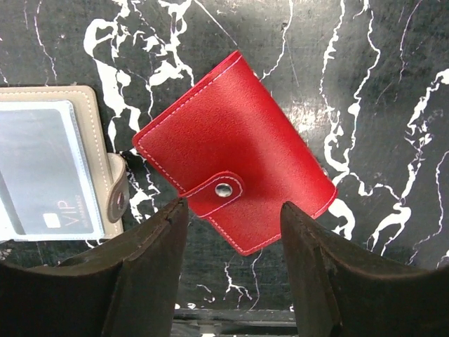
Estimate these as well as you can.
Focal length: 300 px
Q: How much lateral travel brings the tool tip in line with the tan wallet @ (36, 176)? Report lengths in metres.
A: left 0.121
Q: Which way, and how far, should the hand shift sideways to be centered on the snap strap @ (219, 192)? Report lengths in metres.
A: left 0.008
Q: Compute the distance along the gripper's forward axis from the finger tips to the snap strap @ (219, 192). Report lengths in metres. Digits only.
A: 0.020
